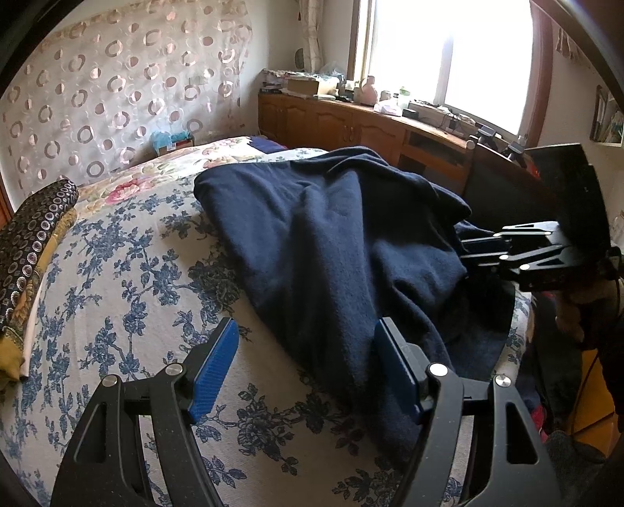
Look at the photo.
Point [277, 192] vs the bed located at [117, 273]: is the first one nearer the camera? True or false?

false

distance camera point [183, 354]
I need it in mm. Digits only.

142

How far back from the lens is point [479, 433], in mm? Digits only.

50

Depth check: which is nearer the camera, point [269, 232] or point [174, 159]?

point [269, 232]

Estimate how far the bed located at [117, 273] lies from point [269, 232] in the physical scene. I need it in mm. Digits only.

160

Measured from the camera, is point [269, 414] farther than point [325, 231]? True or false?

false

